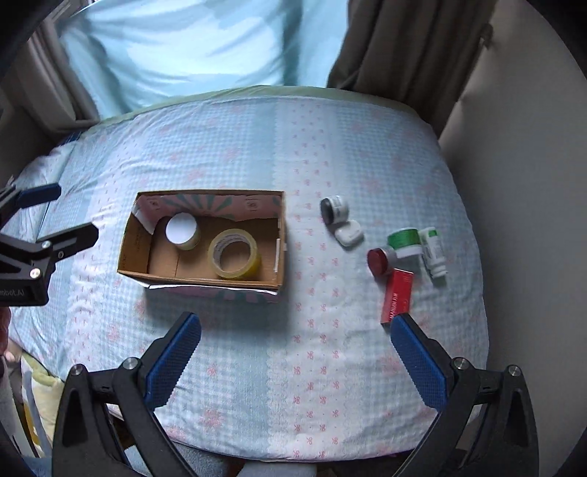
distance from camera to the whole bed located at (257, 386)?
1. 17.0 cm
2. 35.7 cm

2.

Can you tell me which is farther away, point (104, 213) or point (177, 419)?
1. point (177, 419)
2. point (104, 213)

2.

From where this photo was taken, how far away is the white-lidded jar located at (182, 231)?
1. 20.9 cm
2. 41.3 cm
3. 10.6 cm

2.

